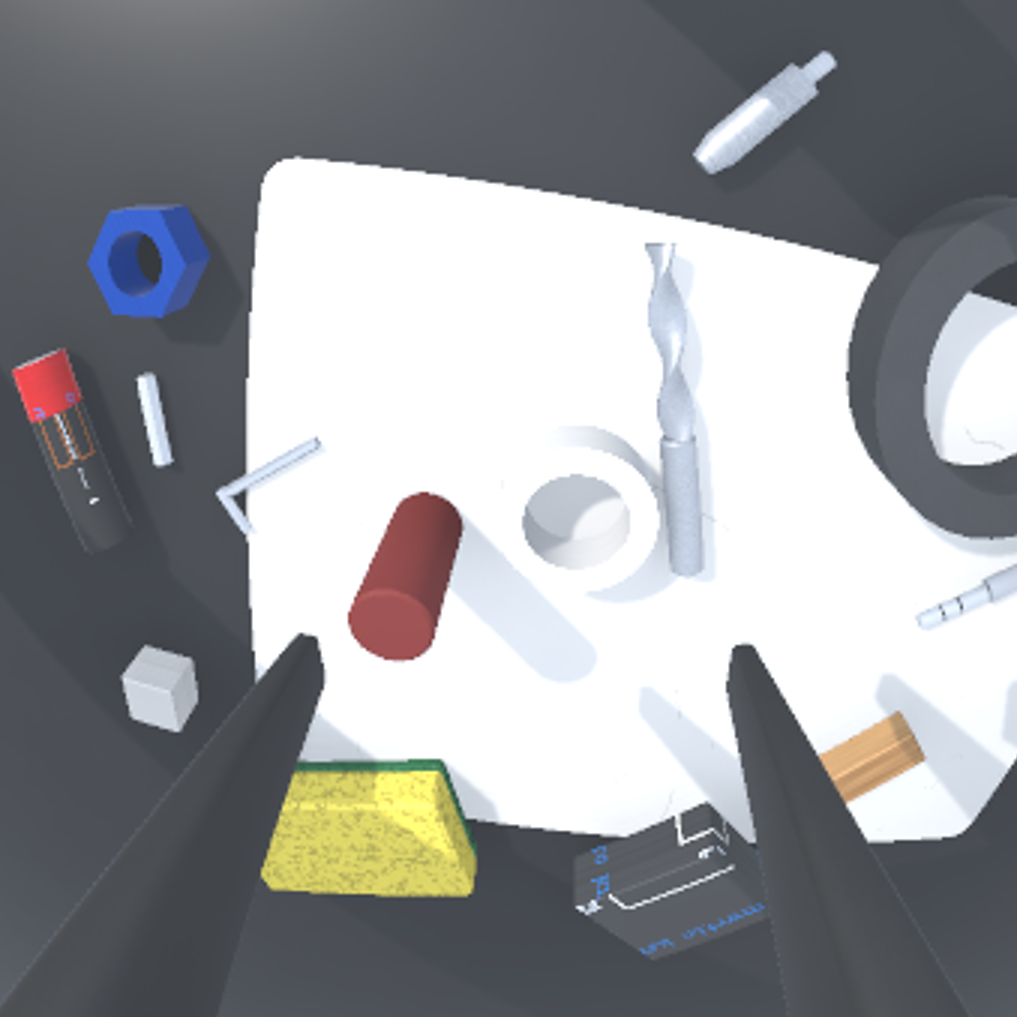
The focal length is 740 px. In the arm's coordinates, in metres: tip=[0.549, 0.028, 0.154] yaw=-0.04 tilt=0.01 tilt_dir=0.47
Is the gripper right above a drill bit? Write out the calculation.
Drill bit: pixel (676, 418)
Going straight down, the gripper lands at: (540, 464)
Offset right in the picture ≈ 0.040 m
Offset up in the picture ≈ 0.018 m
Picture right, in the arm's axes = (cos(yaw), sin(yaw)) = (cos(-0.04), sin(-0.04)) = (0.999, -0.040)
Picture up, in the arm's axes = (-sin(yaw), cos(yaw)) = (0.040, 0.999)
Move = offset right × picture right + offset up × picture up = 0.040 × (0.999, -0.040) + 0.018 × (0.040, 0.999) = (0.041, 0.016) m
Target = tip + move = (0.549, 0.028) + (0.041, 0.016) = (0.590, 0.044) m
Length of the move = √(0.041² + 0.016²) = 0.044 m
Lined up (within 0.02 m)? 0.044 ≥ 0.02, so no
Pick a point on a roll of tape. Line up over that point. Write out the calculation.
Roll of tape: pixel (586, 553)
Going straight down, the gripper lands at: (540, 464)
Offset right in the picture ≈ 0.014 m
Offset up in the picture ≈ -0.026 m
Picture right, in the arm's axes = (cos(yaw), sin(yaw)) = (cos(-0.04), sin(-0.04)) = (0.999, -0.040)
Picture up, in the arm's axes = (-sin(yaw), cos(yaw)) = (0.040, 0.999)
Move = offset right × picture right + offset up × picture up = 0.014 × (0.999, -0.040) + (-0.026) × (0.040, 0.999) = (0.013, -0.027) m
Target = tip + move = (0.549, 0.028) + (0.013, -0.027) = (0.562, 0.001) m
Length of the move = √(0.013² + (-0.027)²) = 0.030 m
Lined up already (within 0.02 m)? 0.030 ≥ 0.02, so no
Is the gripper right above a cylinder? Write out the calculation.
Cylinder: pixel (406, 580)
Going straight down, the gripper lands at: (540, 464)
Offset right in the picture ≈ -0.033 m
Offset up in the picture ≈ -0.010 m
Picture right, in the arm's axes = (cos(yaw), sin(yaw)) = (cos(-0.04), sin(-0.04)) = (0.999, -0.040)
Picture up, in the arm's axes = (-sin(yaw), cos(yaw)) = (0.040, 0.999)
Move = offset right × picture right + offset up × picture up = -0.033 × (0.999, -0.040) + (-0.010) × (0.040, 0.999) = (-0.033, -0.009) m
Target = tip + move = (0.549, 0.028) + (-0.033, -0.009) = (0.516, 0.019) m
Length of the move = √((-0.033)² + (-0.009)²) = 0.034 m
Lined up (within 0.02 m)? 0.034 ≥ 0.02, so no
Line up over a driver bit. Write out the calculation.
Driver bit: pixel (154, 418)
Going straight down, the gripper lands at: (540, 464)
Offset right in the picture ≈ -0.130 m
Offset up in the picture ≈ 0.016 m
Picture right, in the arm's axes = (cos(yaw), sin(yaw)) = (cos(-0.04), sin(-0.04)) = (0.999, -0.040)
Picture up, in the arm's axes = (-sin(yaw), cos(yaw)) = (0.040, 0.999)
Move = offset right × picture right + offset up × picture up = -0.130 × (0.999, -0.040) + 0.016 × (0.040, 0.999) = (-0.129, 0.021) m
Target = tip + move = (0.549, 0.028) + (-0.129, 0.021) = (0.420, 0.049) m
Length of the move = √((-0.129)² + 0.021²) = 0.131 m
Lined up already (within 0.02 m)? 0.131 ≥ 0.02, so no
